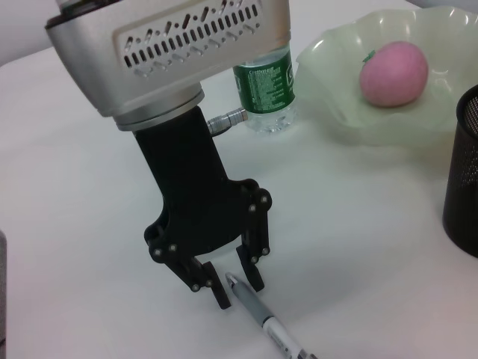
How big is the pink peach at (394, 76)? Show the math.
True size ≈ 6.4 cm
Endpoints: (394, 41), (394, 107)
Size in pixels = 107 − 41 = 66 px
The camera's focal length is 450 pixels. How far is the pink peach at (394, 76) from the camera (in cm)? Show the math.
Depth = focal length × true size / size in pixels = 450 × 6.4 / 66 = 43.6 cm
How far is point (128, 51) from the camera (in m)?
0.188
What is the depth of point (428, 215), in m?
0.363
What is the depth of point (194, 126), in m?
0.228
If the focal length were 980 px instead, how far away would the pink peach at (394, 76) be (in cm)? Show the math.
Depth = focal length × true size / size in pixels = 980 × 6.4 / 66 = 95.0 cm
